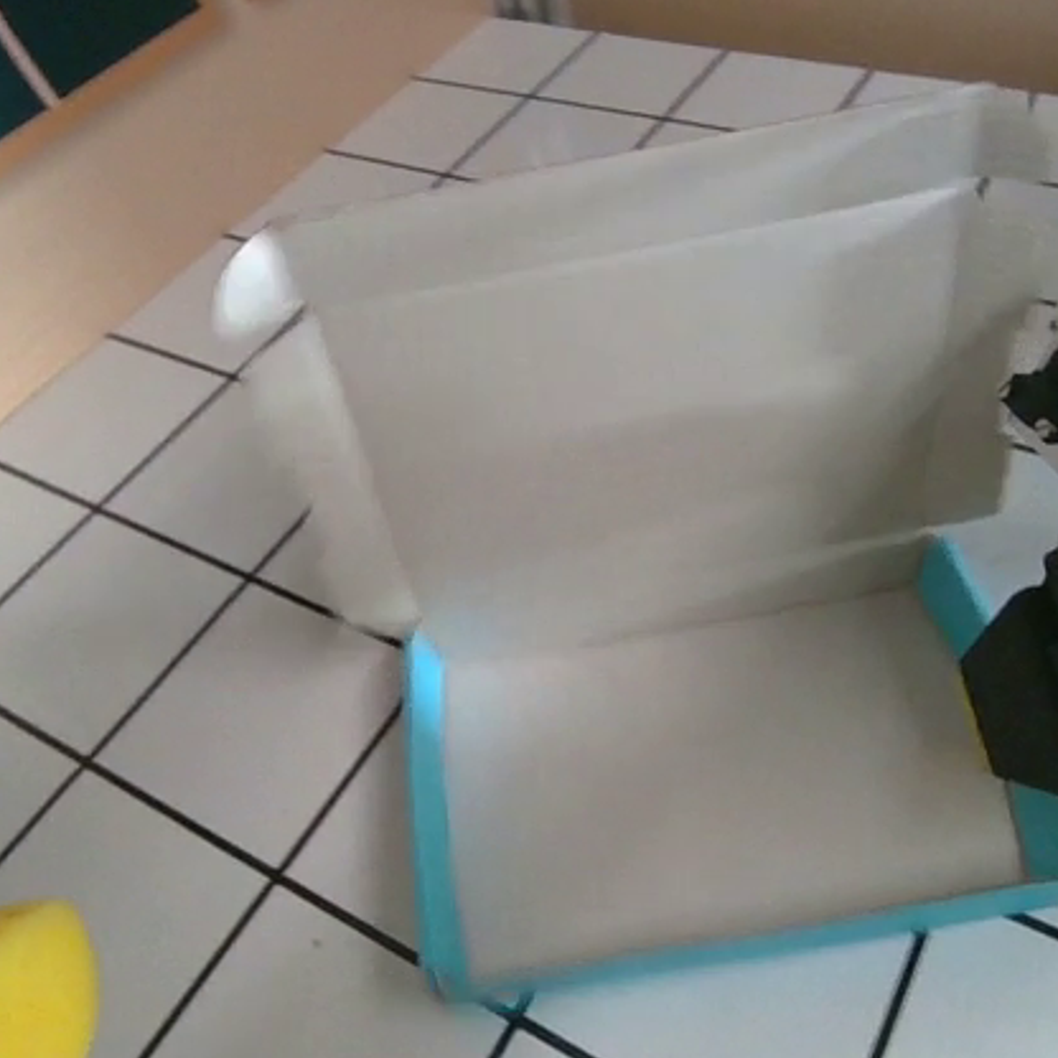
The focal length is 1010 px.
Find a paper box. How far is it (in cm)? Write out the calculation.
Location: (632, 425)
Endpoints: (615, 157), (768, 949)
Apparent size = √((768 − 615)² + (949 − 157)²) = 807 px
True size ≈ 23.4 cm
Depth = focal length × true size ÷ apparent size = 1010 × 23.4 ÷ 807 = 29.3 cm
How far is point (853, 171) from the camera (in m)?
0.263
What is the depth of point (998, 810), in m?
0.332
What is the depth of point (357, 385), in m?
0.295
